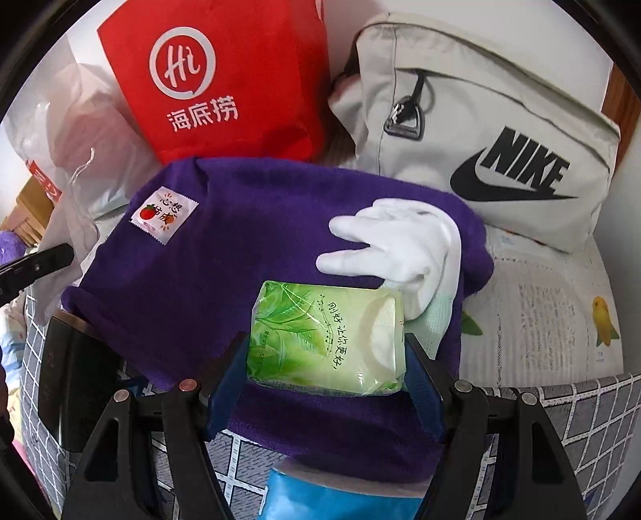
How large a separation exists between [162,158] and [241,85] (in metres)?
0.171

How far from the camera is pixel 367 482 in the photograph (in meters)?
0.083

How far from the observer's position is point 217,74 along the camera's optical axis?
5.96 inches

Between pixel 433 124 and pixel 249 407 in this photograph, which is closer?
pixel 249 407

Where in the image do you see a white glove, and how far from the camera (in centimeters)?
(397, 248), 14.6 centimeters

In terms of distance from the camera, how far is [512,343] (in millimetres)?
148

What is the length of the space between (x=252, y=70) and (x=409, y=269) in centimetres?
20.4

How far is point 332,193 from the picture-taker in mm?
209

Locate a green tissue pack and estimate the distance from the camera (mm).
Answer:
(325, 340), 108 mm

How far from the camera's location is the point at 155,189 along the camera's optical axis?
0.234 m

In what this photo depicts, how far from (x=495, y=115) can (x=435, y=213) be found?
0.106 meters

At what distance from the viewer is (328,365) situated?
10.3 centimetres

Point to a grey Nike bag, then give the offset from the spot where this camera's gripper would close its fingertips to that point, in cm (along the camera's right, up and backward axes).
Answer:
[481,132], offset (12.0, 14.5, -1.2)

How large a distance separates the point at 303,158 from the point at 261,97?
79 mm

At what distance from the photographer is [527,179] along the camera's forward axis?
0.474 ft

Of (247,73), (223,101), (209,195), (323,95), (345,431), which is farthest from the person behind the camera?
(209,195)

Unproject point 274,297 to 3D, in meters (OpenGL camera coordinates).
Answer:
(-0.026, -0.012, -0.121)

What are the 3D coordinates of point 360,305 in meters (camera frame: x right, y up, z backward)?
(0.016, -0.015, -0.113)

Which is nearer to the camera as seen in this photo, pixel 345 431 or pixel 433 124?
pixel 345 431

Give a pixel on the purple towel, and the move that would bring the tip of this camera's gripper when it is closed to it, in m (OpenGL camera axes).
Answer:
[224, 280], offset (-0.082, 0.030, -0.058)

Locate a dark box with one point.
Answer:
(72, 384)

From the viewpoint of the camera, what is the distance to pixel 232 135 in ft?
0.699
